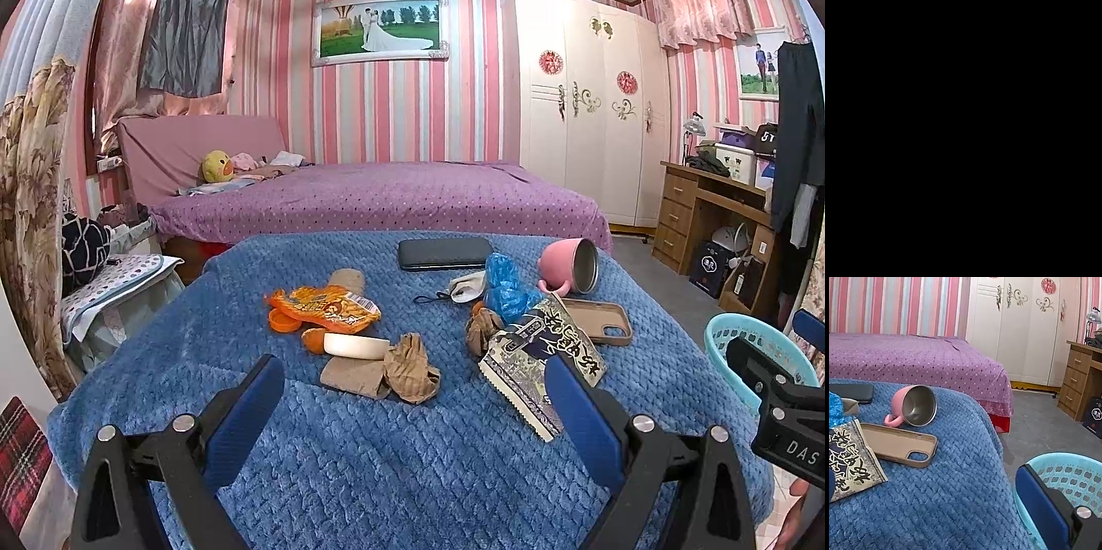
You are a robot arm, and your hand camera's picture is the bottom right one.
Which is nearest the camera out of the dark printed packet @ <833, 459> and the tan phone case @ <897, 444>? dark printed packet
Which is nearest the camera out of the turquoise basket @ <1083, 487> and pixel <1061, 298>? turquoise basket @ <1083, 487>
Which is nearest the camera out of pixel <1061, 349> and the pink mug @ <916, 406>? pink mug @ <916, 406>
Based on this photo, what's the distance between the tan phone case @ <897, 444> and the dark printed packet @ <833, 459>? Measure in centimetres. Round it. 12
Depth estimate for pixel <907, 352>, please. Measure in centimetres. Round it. 122
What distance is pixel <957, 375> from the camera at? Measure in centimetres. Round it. 113
